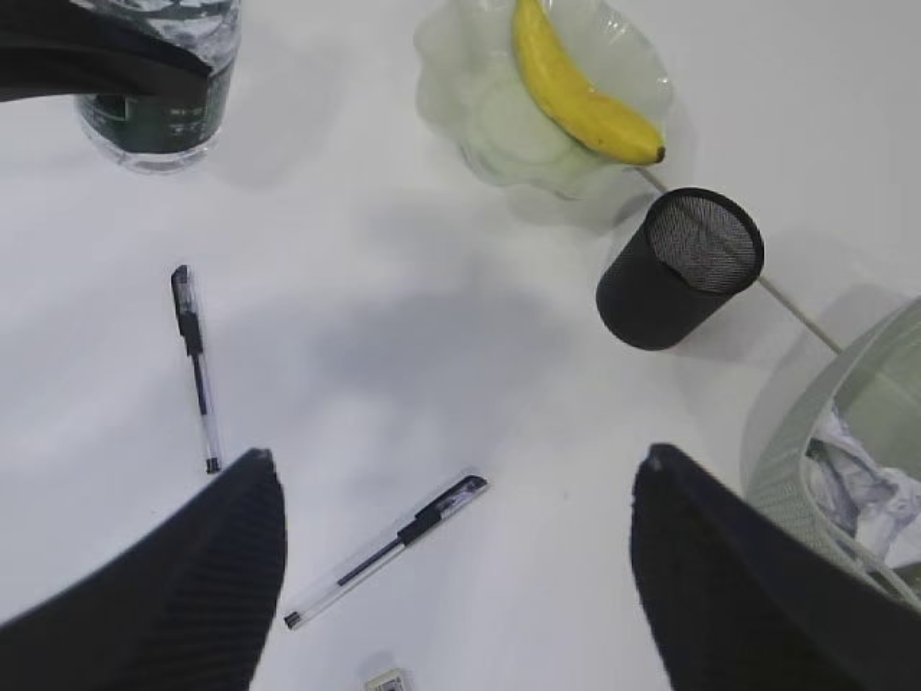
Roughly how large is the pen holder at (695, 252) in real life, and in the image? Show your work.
True span ≈ 12.6 cm
Opposite edges: (604, 321), (743, 211)
Span in pixels = √((743 - 604)² + (321 - 211)²) = 177 px
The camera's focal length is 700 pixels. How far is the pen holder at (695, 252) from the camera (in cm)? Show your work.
Depth = focal length · true span / span in pixels = 700 · 12.6 / 177 = 49.8 cm
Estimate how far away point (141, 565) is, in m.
0.081
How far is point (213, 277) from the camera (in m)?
0.522
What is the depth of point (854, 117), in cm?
68.6
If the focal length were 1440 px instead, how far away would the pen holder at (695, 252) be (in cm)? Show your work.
Depth = focal length · true span / span in pixels = 1440 · 12.6 / 177 = 102.5 cm
